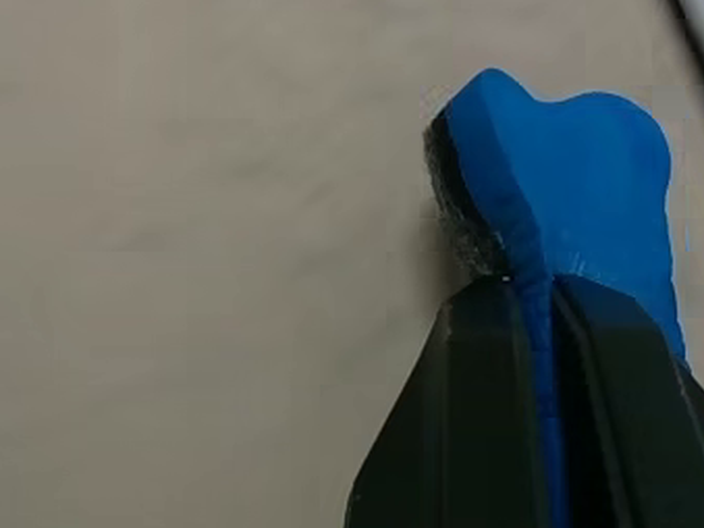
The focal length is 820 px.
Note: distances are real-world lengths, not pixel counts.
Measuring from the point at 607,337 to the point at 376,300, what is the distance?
0.161ft

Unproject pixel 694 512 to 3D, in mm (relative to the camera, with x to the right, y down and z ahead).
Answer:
(26, 19, 61)

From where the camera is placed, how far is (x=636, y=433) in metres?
0.066

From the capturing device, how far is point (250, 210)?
4.64 inches

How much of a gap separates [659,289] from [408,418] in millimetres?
55

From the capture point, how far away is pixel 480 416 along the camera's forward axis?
0.069 meters

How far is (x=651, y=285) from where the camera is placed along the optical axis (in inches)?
4.36

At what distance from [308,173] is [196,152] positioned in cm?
1.7

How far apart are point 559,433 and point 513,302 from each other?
0.018m

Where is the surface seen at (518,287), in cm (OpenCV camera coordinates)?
(2.1, 0.3, 10.2)

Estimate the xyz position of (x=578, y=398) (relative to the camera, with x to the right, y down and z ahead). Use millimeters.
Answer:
(21, 12, 74)

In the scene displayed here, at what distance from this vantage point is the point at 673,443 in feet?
0.215

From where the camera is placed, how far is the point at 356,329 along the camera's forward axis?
11.7cm

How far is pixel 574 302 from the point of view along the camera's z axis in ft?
0.285

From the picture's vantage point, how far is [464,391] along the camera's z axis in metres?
0.072

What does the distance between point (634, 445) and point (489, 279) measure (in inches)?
1.57

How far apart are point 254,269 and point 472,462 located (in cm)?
5.7

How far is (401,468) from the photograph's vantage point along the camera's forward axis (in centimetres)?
6.8

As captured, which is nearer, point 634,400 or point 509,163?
point 634,400

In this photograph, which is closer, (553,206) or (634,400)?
(634,400)
